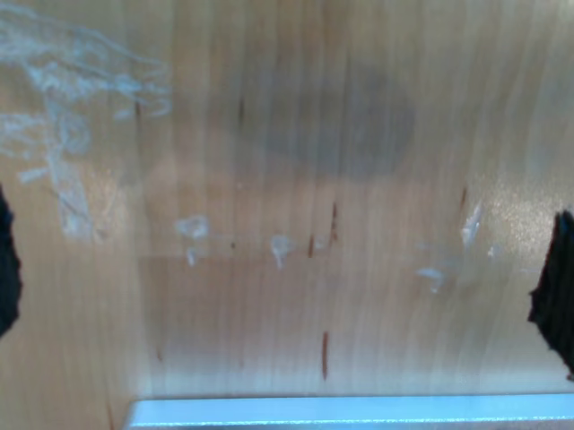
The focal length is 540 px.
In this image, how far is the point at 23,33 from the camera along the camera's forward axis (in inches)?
3.94

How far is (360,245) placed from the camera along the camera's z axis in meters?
0.125

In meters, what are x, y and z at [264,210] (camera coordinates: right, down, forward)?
(-0.006, 0.000, 0.120)

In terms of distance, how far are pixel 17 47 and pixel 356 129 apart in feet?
0.216

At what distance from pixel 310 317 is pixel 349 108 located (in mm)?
54

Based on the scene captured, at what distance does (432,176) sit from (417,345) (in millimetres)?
48

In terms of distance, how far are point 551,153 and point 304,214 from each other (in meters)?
0.053

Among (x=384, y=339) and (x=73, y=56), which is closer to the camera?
(x=73, y=56)

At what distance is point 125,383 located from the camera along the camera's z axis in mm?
143

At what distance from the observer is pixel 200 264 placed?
12.6 cm

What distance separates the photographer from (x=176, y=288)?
0.129 metres

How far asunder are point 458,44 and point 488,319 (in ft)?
0.227

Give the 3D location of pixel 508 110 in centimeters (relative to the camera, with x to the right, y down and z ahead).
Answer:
(4.3, -2.1, 11.1)

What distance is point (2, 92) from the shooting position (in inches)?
4.14

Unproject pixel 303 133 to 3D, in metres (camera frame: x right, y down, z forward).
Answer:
(0.002, -0.016, 0.111)

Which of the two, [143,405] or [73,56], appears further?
[143,405]

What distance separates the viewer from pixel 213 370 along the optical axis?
142 mm

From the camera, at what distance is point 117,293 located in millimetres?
129

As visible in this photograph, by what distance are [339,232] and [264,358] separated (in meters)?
0.042

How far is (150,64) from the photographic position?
104mm

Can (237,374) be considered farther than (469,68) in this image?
Yes
